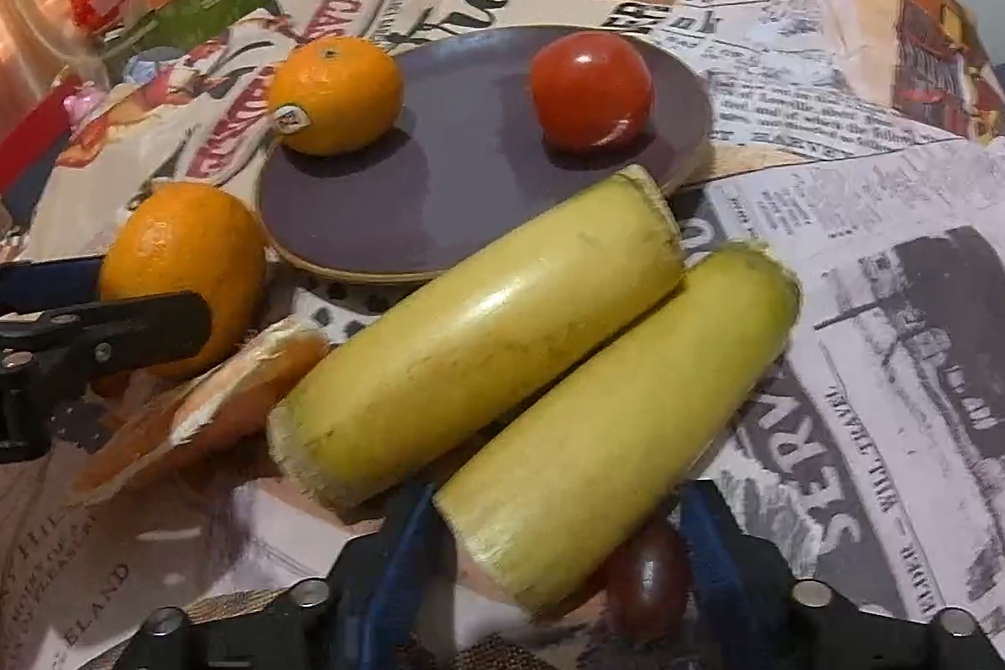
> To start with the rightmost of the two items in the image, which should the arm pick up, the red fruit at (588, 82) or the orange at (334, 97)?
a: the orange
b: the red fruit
b
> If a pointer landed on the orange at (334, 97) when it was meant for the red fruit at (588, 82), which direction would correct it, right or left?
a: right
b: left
a
